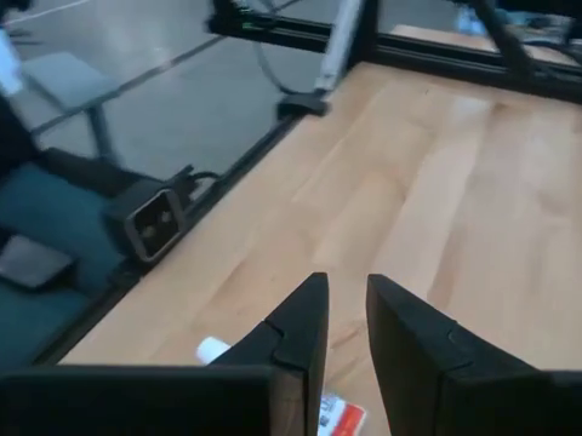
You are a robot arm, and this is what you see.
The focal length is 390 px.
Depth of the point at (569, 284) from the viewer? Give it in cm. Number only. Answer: 27.5
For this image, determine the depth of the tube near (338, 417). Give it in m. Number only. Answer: 0.209
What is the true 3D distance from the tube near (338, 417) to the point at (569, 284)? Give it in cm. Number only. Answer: 20.0
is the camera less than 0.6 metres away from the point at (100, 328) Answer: Yep
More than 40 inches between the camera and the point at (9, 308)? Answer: Nope
